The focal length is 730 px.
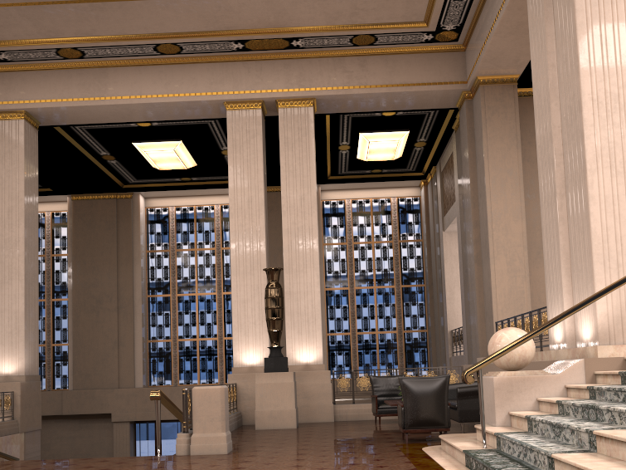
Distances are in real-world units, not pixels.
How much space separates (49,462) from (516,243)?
8909 millimetres

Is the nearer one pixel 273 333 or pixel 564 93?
pixel 564 93

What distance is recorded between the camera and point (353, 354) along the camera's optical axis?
21.1 metres

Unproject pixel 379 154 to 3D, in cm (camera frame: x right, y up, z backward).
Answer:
(166, 200, -1854)

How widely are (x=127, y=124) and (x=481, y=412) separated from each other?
11.9 metres

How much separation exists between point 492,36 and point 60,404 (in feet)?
49.3

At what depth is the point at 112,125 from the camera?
16.5 metres

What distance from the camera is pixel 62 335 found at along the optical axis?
70.5ft

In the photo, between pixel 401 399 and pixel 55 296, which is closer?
pixel 401 399

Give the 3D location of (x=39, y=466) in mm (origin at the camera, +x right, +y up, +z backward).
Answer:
(-3054, -2570, -7953)

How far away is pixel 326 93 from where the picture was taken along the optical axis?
14711 millimetres

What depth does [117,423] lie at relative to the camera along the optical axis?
20076 millimetres

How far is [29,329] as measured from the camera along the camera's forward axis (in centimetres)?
1441

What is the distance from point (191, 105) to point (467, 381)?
9909mm

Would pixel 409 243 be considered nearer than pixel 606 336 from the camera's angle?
No

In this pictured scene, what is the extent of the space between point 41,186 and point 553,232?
53.2 feet

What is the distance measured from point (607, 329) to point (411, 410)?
8.51 ft

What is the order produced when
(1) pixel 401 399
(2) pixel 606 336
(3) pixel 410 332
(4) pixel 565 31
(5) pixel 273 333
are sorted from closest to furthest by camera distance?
1. (2) pixel 606 336
2. (4) pixel 565 31
3. (1) pixel 401 399
4. (5) pixel 273 333
5. (3) pixel 410 332

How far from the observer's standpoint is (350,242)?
21768mm

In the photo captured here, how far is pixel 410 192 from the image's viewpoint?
22.0 m

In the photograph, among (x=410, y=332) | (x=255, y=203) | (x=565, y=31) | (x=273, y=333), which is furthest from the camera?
(x=410, y=332)

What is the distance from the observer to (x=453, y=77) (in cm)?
1470

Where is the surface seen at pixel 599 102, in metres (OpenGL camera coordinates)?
(3.06, 1.40, -7.98)
